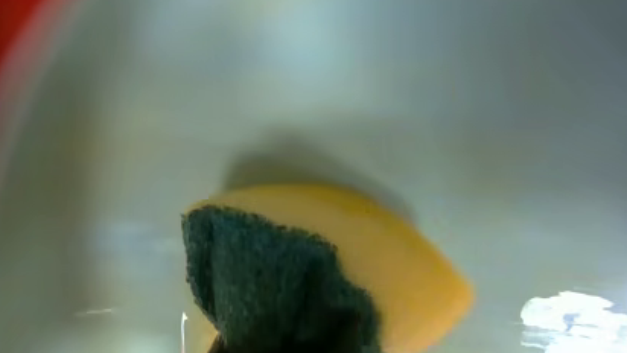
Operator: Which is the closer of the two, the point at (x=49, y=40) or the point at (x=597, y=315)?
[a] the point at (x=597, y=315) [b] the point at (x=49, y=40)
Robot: [b] the point at (x=49, y=40)
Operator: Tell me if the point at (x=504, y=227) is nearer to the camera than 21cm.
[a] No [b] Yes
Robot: [b] Yes
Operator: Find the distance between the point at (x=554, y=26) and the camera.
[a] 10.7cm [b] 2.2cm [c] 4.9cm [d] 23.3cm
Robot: [a] 10.7cm
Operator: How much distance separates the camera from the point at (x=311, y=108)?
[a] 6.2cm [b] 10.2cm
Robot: [b] 10.2cm
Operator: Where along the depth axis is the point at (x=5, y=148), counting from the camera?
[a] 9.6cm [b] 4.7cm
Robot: [a] 9.6cm
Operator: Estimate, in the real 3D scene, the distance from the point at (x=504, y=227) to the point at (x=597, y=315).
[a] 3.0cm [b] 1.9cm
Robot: [a] 3.0cm
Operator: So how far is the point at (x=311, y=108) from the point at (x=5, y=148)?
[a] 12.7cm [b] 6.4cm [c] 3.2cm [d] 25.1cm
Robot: [b] 6.4cm
